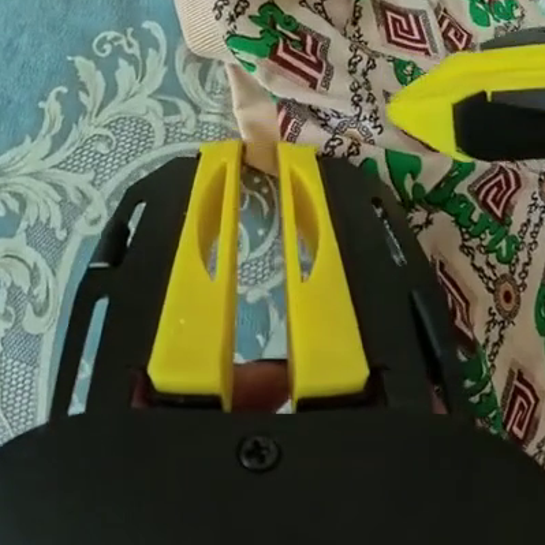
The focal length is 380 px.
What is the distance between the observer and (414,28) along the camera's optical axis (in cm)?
21.6

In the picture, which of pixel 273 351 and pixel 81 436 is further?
pixel 273 351

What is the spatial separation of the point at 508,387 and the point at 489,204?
112mm

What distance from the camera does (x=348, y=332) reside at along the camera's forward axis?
0.251 ft

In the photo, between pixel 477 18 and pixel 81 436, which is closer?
pixel 81 436

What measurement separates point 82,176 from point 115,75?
0.197 feet

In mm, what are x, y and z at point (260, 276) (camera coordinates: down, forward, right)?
(2, 184, -6)

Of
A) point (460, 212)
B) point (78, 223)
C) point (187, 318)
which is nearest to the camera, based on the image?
point (187, 318)

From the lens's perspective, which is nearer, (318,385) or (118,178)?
(318,385)

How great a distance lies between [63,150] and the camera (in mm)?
168

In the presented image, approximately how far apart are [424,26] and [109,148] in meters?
0.224

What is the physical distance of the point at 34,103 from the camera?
0.543ft

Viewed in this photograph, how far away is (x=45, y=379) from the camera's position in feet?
0.518

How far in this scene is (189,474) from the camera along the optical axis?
0.054 m

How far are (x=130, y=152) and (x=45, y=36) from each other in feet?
0.312

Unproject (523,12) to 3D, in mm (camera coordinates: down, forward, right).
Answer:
(-216, 248, 236)

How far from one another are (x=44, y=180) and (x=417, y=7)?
0.881ft

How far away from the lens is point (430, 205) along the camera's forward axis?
7.74 inches

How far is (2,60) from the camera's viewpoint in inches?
6.37

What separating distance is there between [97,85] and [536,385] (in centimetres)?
31.4

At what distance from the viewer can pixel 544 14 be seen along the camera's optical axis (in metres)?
0.258

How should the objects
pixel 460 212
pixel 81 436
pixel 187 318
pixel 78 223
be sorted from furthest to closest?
pixel 460 212
pixel 78 223
pixel 187 318
pixel 81 436

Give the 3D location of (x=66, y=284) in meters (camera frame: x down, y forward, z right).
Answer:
(0.010, 0.163, -0.094)
